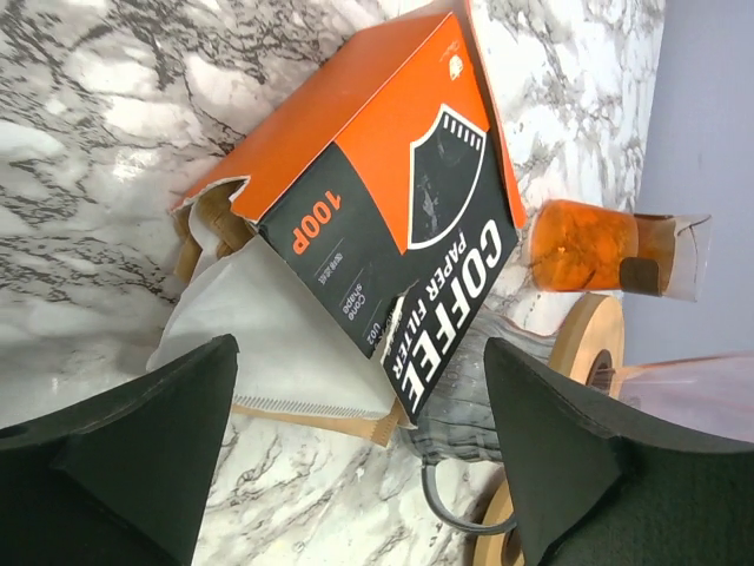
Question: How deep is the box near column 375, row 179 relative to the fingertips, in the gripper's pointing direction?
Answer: About 5.5 centimeters.

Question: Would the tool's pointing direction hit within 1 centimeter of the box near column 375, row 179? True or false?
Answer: false

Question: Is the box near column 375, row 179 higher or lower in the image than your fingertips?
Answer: Higher.

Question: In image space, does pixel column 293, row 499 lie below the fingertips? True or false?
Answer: True.

